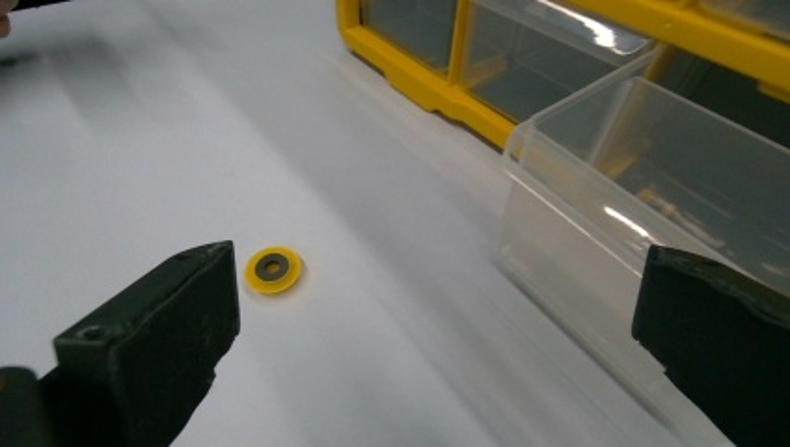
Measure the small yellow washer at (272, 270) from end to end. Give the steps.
Physical span ~ 2.9 cm
Edge pixels: (246, 270), (300, 270)
Apparent span = 300 - 246 = 54 px
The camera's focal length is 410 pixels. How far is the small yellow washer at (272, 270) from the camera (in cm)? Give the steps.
Depth = focal length * physical span / apparent span = 410 * 2.9 / 54 = 22.0 cm
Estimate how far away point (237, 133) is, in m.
0.30
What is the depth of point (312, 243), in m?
0.23
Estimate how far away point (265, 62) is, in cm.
36.1
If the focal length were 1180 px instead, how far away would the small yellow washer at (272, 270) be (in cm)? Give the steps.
Depth = focal length * physical span / apparent span = 1180 * 2.9 / 54 = 63.4 cm
